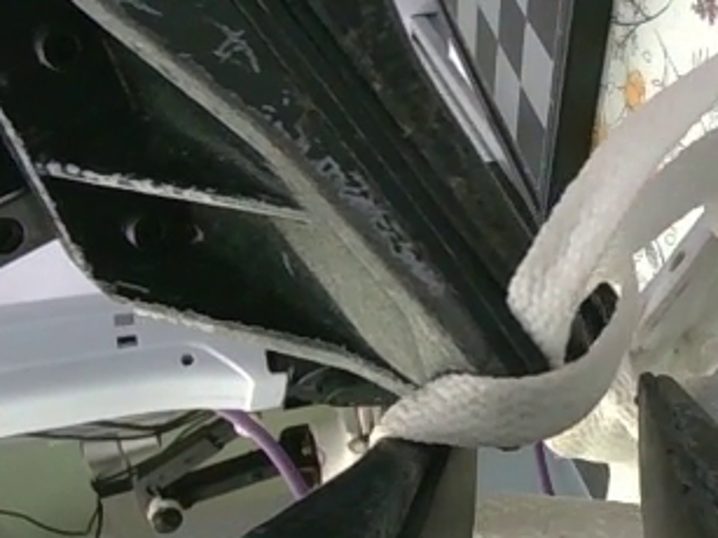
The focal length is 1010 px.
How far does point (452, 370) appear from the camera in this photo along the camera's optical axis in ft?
0.381

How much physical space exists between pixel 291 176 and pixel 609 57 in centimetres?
31.7

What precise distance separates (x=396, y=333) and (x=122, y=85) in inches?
2.29

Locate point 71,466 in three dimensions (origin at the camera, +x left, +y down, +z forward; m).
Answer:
(0.248, 0.176, 0.967)

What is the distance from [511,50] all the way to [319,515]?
40.5 cm

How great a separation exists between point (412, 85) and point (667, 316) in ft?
0.178

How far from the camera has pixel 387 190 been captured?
11.3 centimetres

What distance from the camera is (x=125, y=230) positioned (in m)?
0.162

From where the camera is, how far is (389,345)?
126 millimetres

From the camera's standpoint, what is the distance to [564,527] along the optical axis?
0.153 m

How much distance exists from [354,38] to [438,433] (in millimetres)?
46

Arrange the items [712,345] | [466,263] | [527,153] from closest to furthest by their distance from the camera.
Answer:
[466,263] → [712,345] → [527,153]

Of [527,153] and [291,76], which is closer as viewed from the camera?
[291,76]

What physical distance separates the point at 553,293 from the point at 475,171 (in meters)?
0.017

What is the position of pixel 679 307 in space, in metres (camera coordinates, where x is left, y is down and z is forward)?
(-0.047, 0.006, 0.143)

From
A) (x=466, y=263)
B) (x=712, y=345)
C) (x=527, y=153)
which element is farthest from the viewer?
(x=527, y=153)

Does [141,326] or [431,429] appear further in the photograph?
[141,326]

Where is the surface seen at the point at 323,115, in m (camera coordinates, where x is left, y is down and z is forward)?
(0.003, -0.017, 0.115)

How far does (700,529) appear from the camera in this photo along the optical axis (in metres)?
0.085

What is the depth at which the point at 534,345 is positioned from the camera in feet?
0.377

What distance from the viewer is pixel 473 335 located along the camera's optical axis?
112 mm

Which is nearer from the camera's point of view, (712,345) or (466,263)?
(466,263)

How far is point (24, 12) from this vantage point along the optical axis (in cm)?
14.4
